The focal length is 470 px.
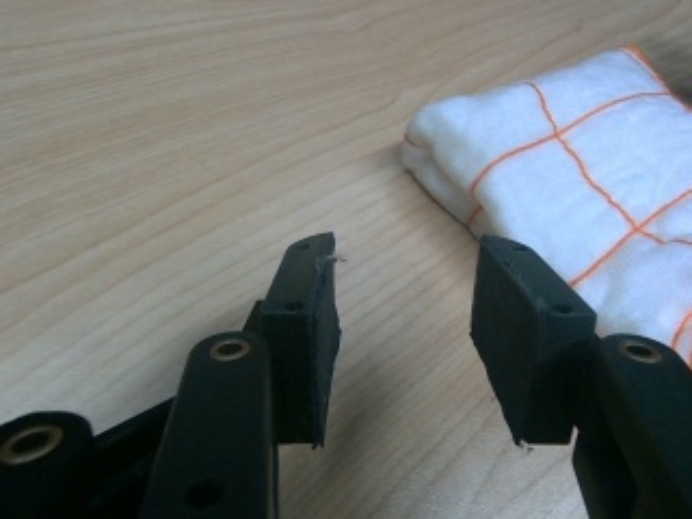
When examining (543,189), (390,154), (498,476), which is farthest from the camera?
(390,154)

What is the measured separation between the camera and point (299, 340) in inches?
2.92

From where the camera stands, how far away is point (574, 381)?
0.242ft

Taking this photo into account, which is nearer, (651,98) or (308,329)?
(308,329)

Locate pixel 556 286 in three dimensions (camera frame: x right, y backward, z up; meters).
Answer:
(0.036, -0.079, -0.005)

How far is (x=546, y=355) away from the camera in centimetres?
7.3

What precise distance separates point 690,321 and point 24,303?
18.5cm

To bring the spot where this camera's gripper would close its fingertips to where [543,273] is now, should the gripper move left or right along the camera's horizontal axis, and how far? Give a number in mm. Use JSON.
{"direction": "right", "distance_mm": 22}

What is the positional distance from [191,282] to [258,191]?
0.04 metres

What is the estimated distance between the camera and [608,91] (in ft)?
0.60

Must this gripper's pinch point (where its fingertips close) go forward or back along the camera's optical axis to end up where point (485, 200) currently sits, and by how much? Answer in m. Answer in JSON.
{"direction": "forward", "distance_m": 0.033}

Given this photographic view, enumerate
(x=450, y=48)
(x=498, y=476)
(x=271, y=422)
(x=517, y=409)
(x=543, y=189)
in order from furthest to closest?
(x=450, y=48) > (x=543, y=189) > (x=498, y=476) > (x=517, y=409) > (x=271, y=422)

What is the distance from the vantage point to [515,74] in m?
0.23

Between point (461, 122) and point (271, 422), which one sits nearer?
point (271, 422)

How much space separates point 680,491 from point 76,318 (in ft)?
0.43

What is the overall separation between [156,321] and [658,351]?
0.377 feet

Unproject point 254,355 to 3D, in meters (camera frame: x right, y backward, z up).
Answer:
(-0.013, -0.069, -0.014)

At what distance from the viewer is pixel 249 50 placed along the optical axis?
204 mm

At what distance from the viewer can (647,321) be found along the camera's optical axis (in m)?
0.13

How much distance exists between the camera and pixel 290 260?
9.0cm

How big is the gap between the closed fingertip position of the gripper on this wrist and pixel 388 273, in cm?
3.7

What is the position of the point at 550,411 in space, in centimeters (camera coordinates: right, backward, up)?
(3.4, -7.6, -2.5)

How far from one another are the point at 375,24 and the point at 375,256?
14.2 cm

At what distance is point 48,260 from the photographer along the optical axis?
13.3 cm

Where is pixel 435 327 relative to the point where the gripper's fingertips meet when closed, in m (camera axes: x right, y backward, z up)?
(0.013, -0.028, -0.013)

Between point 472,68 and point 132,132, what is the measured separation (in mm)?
158
